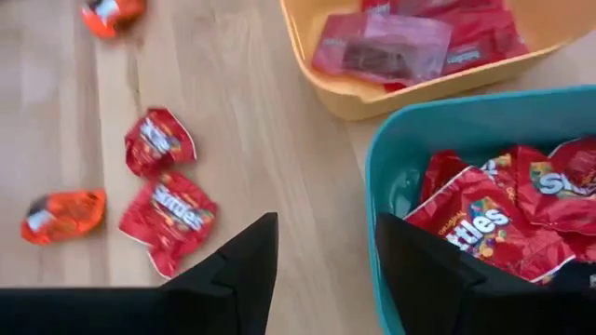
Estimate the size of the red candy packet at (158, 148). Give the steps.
Real size ≈ 5.6 cm
Edge pixels: (146, 115), (166, 169)
Apparent size = √((166 - 146)² + (169 - 115)²) = 58 px
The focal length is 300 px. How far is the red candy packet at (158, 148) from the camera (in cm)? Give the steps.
Distance from the camera = focal length × real size / apparent size = 300 × 5.6 / 58 = 29.0 cm
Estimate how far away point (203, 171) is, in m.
0.28
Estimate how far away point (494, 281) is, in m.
0.06
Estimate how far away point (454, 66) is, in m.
0.25
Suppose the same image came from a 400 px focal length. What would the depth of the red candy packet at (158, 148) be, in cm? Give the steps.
Distance from the camera = focal length × real size / apparent size = 400 × 5.6 / 58 = 38.6 cm
